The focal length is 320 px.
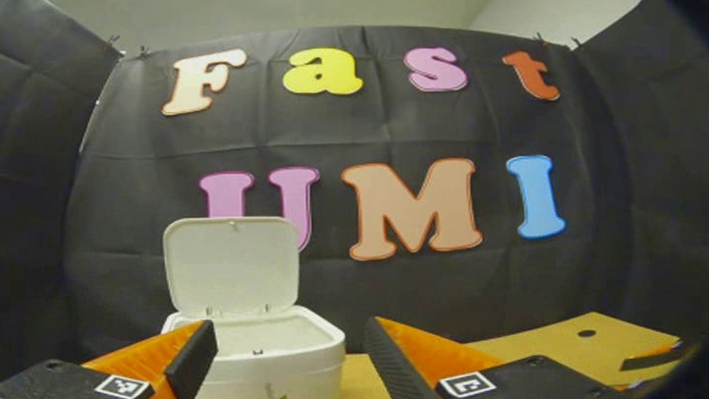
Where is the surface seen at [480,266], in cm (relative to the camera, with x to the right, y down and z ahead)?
(33.9, 19.6, 75.1)

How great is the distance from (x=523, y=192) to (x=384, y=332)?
0.76 meters

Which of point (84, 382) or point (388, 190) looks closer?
point (84, 382)

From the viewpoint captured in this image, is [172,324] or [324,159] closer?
[172,324]

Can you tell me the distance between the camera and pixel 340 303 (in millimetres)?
739

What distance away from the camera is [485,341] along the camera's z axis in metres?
0.74

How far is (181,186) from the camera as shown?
0.73 meters

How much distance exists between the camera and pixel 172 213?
71.7cm

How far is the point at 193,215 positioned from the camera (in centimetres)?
72.3

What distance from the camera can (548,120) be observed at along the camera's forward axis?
0.76 meters

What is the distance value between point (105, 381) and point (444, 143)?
82.8cm

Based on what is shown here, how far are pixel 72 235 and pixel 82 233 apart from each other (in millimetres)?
45

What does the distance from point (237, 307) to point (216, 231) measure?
0.445ft

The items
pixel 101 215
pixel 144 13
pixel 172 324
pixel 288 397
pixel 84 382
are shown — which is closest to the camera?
pixel 84 382

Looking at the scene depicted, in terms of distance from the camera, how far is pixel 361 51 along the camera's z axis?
2.868ft

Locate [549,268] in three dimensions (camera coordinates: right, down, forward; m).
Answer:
(0.554, 0.211, 0.716)

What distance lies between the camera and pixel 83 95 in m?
0.65

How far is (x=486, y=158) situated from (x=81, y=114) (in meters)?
1.22

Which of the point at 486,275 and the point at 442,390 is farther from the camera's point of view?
the point at 486,275

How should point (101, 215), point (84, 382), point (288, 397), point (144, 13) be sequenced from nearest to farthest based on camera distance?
1. point (84, 382)
2. point (288, 397)
3. point (101, 215)
4. point (144, 13)

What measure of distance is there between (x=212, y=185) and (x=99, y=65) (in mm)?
705

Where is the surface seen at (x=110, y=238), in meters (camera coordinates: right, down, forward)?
(-0.671, 0.129, 0.659)

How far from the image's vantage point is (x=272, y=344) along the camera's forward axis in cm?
42.4
